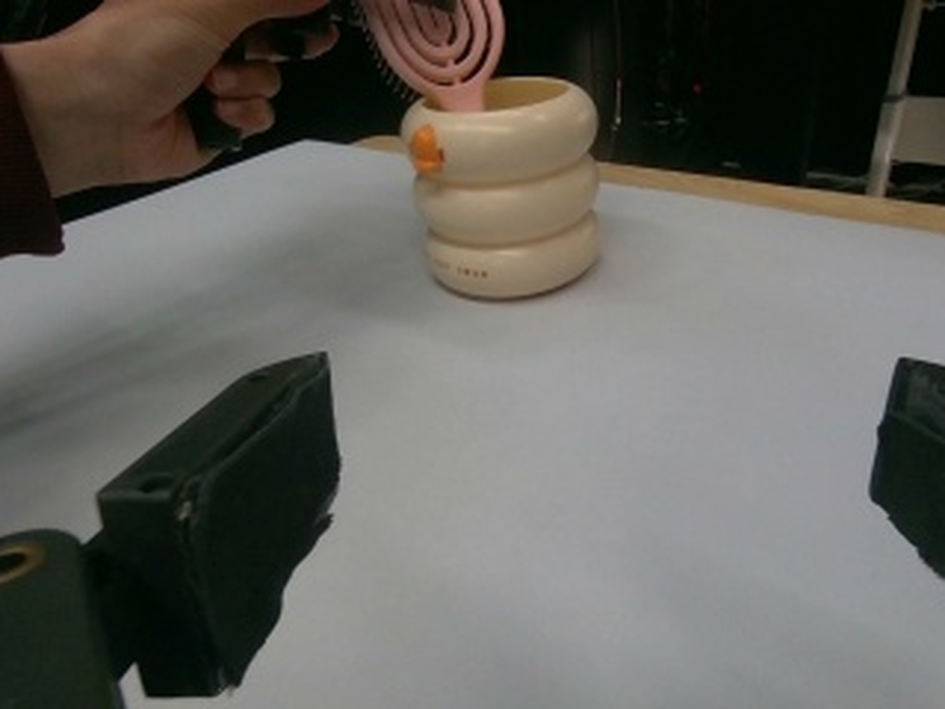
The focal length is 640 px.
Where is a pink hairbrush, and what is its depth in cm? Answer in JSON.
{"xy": [438, 36], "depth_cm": 30.7}
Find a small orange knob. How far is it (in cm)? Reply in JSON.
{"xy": [423, 149], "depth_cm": 30.5}
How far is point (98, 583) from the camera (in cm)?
6.1
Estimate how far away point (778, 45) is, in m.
1.63
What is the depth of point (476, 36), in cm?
30.4
